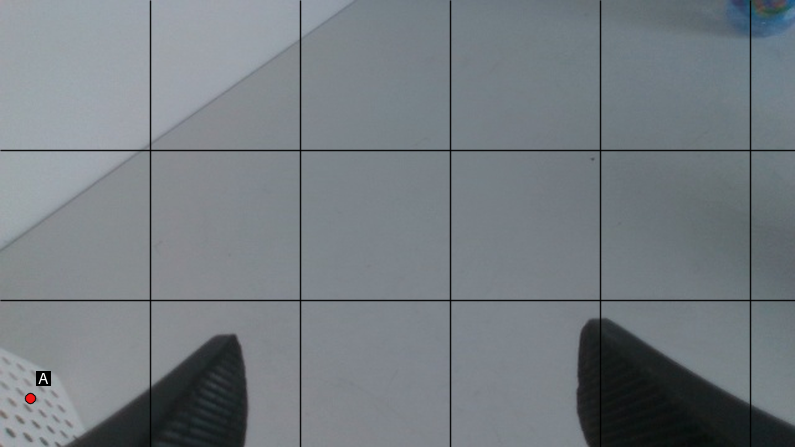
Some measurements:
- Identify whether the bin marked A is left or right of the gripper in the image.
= left
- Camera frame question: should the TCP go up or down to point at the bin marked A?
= down
